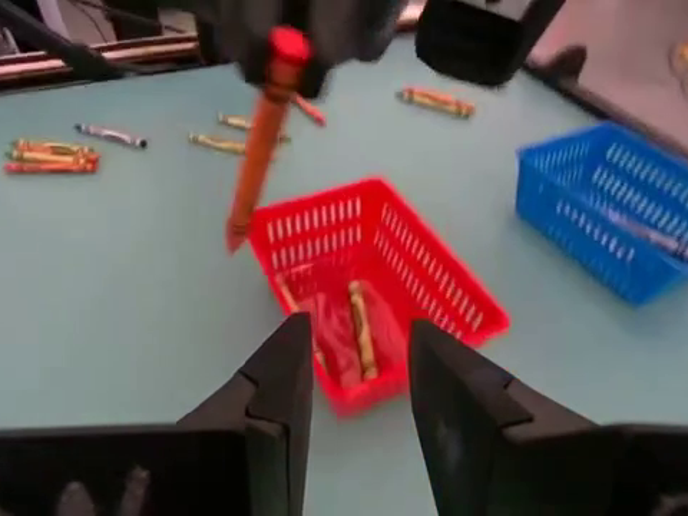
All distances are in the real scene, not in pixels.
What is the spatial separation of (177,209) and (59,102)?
10.37 inches

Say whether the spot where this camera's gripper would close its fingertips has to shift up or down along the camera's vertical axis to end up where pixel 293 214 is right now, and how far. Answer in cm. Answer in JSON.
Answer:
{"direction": "up", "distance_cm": 5.0}

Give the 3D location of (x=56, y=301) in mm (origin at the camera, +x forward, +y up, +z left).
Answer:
(328, -32, 210)

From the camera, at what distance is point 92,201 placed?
1.345 feet

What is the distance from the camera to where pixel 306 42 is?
0.101 m

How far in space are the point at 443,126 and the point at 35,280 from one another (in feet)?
1.392

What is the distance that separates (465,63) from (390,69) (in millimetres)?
471

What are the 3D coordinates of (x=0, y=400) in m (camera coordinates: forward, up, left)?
(0.273, -0.088, 0.211)

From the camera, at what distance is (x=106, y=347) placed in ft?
0.997

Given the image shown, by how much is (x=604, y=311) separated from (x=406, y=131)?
0.274 meters

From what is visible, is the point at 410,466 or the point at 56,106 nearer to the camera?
the point at 410,466

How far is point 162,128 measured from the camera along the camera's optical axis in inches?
19.71

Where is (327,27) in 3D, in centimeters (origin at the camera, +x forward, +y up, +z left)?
(10.0, 4.9, 0.4)

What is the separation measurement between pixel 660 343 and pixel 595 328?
4.3 centimetres

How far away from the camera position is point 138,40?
0.610 m

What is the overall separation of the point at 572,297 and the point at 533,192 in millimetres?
91

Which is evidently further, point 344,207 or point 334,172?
point 334,172

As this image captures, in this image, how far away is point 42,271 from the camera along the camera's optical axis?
0.347 m

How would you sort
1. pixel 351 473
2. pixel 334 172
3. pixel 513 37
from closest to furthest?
pixel 513 37
pixel 351 473
pixel 334 172

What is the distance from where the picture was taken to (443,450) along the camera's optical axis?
8.3 centimetres

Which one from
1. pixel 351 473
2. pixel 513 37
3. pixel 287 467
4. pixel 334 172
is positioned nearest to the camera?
pixel 287 467

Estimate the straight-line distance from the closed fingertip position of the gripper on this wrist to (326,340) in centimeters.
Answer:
21.1

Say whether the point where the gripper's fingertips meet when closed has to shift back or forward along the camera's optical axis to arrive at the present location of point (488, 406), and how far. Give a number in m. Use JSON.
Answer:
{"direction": "back", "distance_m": 0.042}

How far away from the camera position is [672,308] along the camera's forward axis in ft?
1.161

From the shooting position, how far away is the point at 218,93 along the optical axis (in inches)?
21.95

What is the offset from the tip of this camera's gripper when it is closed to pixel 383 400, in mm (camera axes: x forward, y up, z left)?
(178, -68, -19)

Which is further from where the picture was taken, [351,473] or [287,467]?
[351,473]
